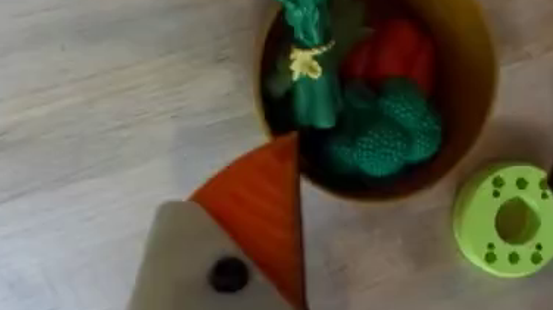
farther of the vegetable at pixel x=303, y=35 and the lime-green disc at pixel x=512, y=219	lime-green disc
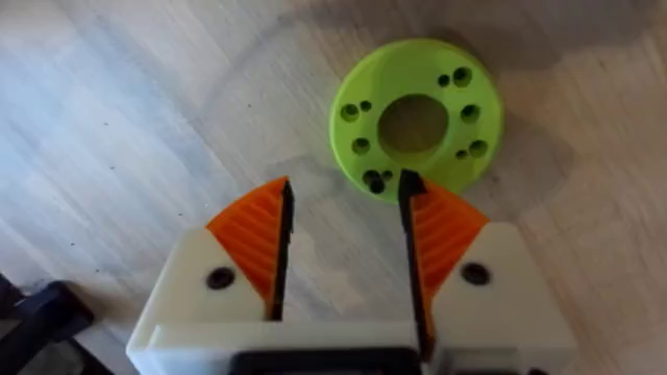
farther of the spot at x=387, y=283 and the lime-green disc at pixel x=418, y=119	spot at x=387, y=283
